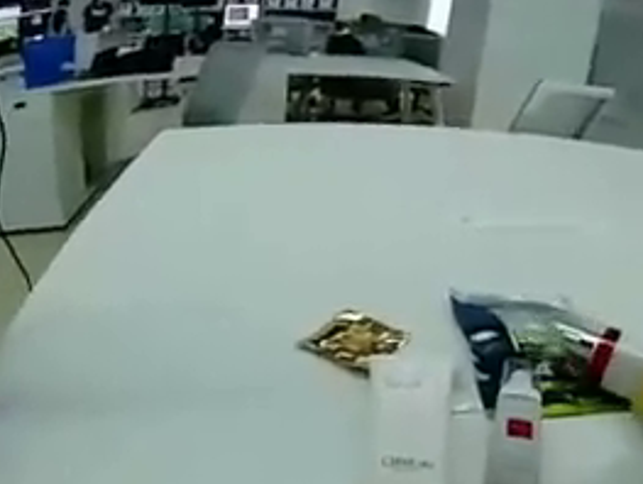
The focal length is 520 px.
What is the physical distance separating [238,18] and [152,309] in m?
5.138

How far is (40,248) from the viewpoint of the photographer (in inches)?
90.54

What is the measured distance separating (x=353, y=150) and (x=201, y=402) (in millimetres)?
665

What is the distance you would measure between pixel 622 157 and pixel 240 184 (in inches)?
35.16

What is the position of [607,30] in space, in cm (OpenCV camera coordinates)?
(205.9, -173.5, 332.8)

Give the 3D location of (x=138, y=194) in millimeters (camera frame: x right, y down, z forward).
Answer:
(-268, -73, 716)

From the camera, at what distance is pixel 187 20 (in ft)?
17.515

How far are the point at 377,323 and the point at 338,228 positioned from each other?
20.2 cm

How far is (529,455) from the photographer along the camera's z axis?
240mm

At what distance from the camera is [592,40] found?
8.952 ft

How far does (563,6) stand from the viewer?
2.617 meters

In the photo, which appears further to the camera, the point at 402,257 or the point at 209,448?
the point at 402,257

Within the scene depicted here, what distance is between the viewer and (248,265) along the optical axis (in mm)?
509

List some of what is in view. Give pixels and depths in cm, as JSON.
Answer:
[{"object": "tube", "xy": [404, 477], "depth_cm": 23.1}, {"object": "gold sachet", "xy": [353, 338], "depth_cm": 39.2}]

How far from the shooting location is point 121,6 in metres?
5.485

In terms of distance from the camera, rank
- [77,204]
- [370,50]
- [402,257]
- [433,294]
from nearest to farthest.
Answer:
[433,294]
[402,257]
[77,204]
[370,50]

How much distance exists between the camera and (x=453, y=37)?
3.067 m

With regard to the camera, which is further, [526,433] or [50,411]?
[50,411]
